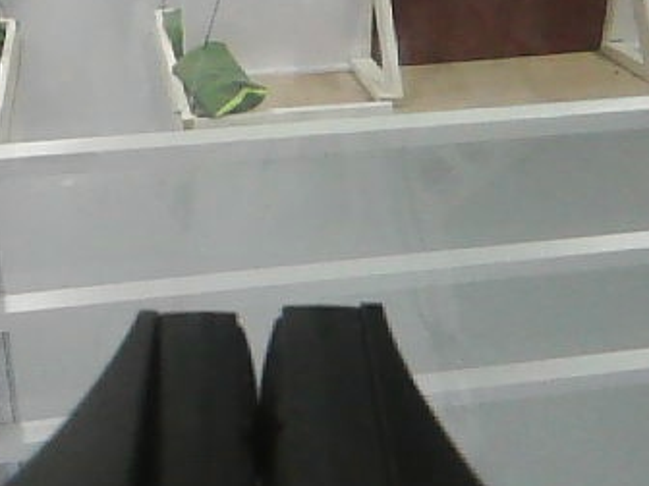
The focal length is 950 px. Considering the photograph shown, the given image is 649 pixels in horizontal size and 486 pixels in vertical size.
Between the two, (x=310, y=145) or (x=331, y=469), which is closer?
(x=331, y=469)

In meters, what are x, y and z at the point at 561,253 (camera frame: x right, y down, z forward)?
(0.099, 0.004, 0.413)

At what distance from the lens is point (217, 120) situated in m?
0.400

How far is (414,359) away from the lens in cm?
43.5

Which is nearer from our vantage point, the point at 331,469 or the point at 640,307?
the point at 331,469

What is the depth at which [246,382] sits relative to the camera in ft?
0.334

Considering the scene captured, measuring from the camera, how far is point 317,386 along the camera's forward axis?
0.098m

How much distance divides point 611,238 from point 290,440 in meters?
0.346

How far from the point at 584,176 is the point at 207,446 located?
0.330 m

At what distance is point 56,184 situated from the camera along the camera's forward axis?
35.7 cm

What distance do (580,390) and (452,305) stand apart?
0.083m

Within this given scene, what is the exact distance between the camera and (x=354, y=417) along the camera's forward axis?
0.310ft

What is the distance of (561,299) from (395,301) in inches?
2.84

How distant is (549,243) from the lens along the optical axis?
1.343 ft

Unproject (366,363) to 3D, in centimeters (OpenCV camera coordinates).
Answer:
(0.4, 1.2, 10.2)

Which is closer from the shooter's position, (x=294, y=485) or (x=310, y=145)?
(x=294, y=485)

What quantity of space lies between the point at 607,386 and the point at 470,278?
0.311ft

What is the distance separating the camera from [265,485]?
88mm

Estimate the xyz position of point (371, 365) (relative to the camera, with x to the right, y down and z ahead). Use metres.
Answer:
(0.005, 0.013, 0.102)

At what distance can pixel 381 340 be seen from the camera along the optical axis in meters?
0.108

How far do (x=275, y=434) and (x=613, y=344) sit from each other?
1.226 feet
